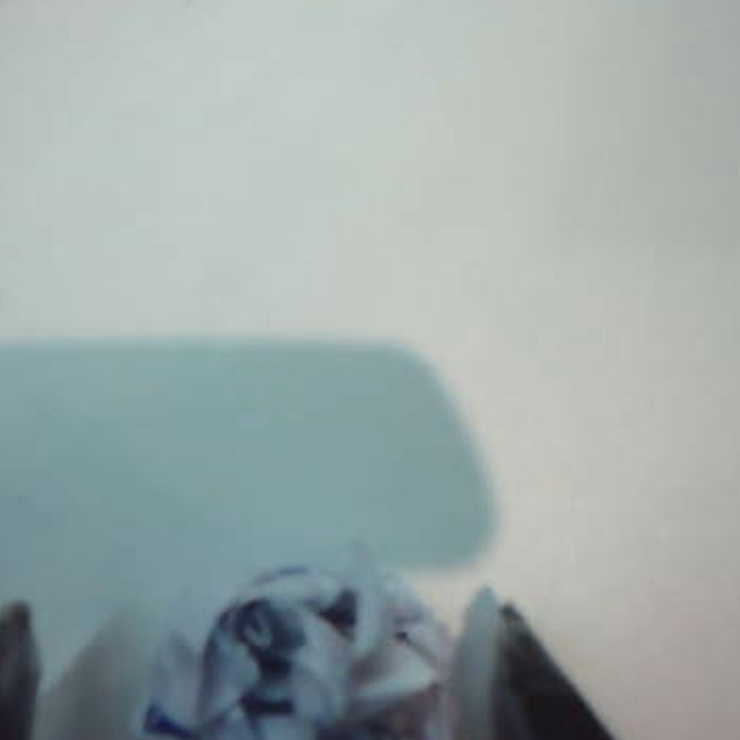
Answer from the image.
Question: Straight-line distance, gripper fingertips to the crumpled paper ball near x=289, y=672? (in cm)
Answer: 0.6 cm

